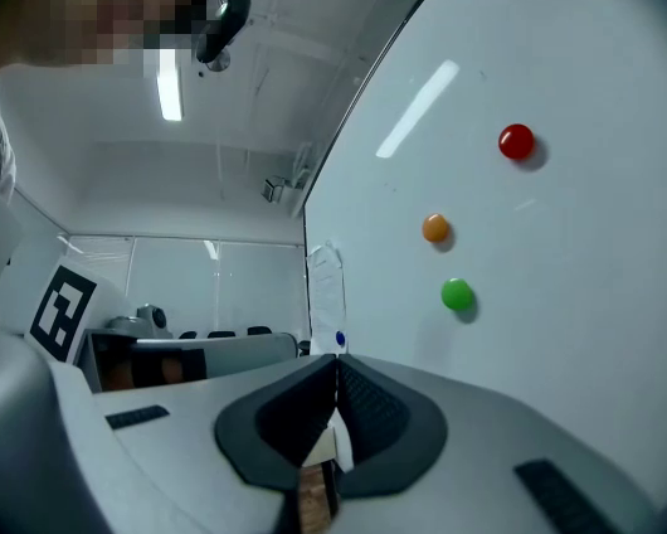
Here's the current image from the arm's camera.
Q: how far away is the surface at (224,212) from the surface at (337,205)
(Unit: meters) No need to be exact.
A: 2.6 m
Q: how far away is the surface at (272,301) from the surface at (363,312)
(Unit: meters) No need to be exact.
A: 2.3 m
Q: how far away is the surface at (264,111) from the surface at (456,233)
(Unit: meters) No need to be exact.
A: 2.7 m
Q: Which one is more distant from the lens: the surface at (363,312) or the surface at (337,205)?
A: the surface at (337,205)
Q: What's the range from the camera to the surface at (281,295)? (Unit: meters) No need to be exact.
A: 2.5 m
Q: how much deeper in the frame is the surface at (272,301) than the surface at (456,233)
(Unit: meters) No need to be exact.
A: 2.2 m
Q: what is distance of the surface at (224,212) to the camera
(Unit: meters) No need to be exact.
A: 2.4 m
